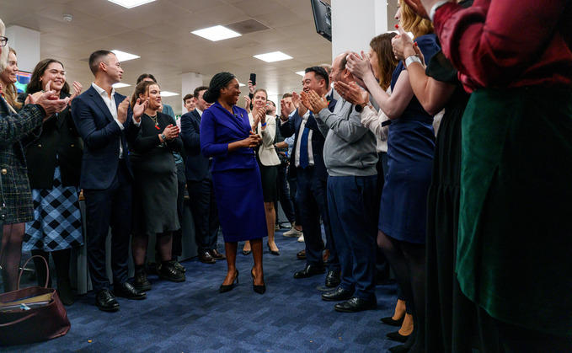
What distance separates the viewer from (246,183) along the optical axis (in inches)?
99.2

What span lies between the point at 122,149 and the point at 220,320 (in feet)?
4.17

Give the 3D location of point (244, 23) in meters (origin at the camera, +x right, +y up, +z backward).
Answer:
(-0.70, 2.61, -6.23)

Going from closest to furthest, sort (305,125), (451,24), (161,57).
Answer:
(451,24)
(305,125)
(161,57)

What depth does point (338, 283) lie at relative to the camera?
2.49 m

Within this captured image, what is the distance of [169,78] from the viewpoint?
33.2 ft

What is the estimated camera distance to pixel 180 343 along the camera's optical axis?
5.70 ft

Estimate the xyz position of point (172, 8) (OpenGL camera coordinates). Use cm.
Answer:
(-170, 251, -549)

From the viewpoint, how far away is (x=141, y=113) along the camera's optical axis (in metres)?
2.46

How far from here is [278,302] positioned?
2.26m

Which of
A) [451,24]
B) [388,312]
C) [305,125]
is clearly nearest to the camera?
[451,24]

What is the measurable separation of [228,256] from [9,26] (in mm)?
5941

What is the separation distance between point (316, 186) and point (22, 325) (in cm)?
182

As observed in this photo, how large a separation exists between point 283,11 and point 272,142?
9.75ft

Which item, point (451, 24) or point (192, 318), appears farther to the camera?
point (192, 318)

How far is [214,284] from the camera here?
2.67 m

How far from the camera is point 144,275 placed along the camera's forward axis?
103 inches

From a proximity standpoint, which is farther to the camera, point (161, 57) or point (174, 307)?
point (161, 57)

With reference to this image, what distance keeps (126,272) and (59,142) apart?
946mm

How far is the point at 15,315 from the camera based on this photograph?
1.70 metres

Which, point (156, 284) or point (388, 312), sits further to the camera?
point (156, 284)

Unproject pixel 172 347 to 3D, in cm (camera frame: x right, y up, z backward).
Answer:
(-53, -79, -170)

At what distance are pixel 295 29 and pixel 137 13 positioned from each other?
8.76 feet
